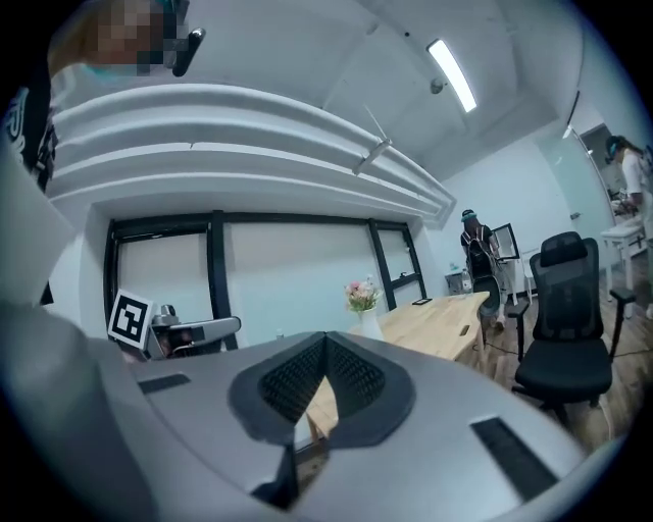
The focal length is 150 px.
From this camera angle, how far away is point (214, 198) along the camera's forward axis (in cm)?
86.1

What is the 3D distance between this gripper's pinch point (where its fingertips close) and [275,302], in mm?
1163

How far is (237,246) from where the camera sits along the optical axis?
1.104m

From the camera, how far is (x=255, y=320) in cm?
104.4

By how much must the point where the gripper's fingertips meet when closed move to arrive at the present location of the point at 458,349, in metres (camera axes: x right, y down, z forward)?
(0.497, 0.287, 0.313)

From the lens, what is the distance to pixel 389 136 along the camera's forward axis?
2077 mm

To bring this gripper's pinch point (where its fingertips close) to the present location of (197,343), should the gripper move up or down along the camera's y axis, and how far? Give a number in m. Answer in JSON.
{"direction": "down", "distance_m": 0.065}

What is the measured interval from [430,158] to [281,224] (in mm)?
3385

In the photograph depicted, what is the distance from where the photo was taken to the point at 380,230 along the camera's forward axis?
6.714 ft

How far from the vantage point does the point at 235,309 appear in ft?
3.246

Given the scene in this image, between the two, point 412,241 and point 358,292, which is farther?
point 412,241

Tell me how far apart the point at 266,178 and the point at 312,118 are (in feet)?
1.725

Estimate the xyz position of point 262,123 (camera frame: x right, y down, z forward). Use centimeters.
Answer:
(-38.1, -79.2, 68.6)

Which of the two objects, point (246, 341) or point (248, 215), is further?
point (248, 215)

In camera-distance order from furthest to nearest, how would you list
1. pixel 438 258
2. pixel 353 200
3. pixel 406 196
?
pixel 438 258
pixel 406 196
pixel 353 200

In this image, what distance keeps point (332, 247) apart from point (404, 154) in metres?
2.664

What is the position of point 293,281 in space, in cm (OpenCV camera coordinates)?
(-29.2, 19.7, 127.5)

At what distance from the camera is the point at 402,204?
6.774 feet

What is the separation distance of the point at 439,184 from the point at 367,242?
129.5cm

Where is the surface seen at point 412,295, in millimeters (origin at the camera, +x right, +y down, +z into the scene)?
(1276, 549, 2100)

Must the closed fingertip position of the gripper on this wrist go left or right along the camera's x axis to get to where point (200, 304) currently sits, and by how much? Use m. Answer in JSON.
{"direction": "left", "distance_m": 0.846}

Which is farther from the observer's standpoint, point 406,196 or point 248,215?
point 406,196

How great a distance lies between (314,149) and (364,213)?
0.955 metres

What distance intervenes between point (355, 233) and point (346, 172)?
0.728 meters

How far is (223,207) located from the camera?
0.990 metres

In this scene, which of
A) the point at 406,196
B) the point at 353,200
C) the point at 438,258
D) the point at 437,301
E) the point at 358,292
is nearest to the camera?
the point at 358,292

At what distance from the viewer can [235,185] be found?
2.872 feet
